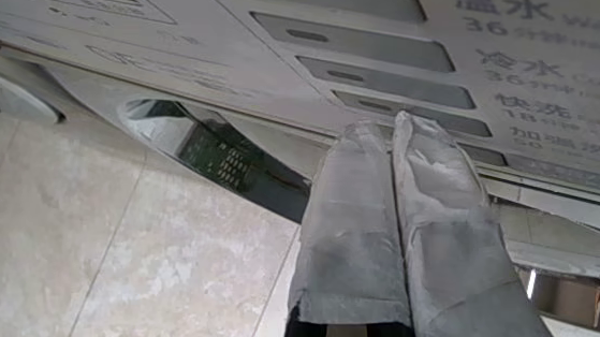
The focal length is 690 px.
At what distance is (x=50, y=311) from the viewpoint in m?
1.303

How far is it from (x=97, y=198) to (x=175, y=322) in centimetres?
30.1

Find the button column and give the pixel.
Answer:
(330, 35)

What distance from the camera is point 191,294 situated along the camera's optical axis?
1188mm

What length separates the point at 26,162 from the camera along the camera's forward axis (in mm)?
1422

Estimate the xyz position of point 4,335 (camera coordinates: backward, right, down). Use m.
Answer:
(-1.333, -0.560, 0.316)

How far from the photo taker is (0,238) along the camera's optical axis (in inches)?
55.08

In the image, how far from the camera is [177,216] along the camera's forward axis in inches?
48.81

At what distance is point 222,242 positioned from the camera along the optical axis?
3.903 ft

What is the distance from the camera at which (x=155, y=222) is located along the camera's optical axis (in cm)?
125.7

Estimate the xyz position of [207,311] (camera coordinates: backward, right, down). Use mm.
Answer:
(-1168, -155, 239)

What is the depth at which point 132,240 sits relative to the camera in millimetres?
1267
